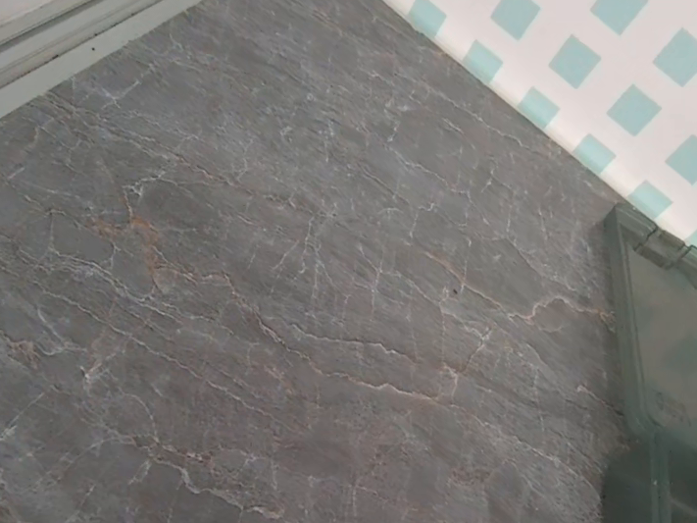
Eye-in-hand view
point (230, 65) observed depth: 42.8 cm
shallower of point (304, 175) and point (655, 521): Point (655, 521)
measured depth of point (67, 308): 29.6 cm
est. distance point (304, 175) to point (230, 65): 8.7 cm
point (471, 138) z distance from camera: 49.1 cm
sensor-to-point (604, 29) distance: 51.7 cm
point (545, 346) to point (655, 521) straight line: 12.2 cm
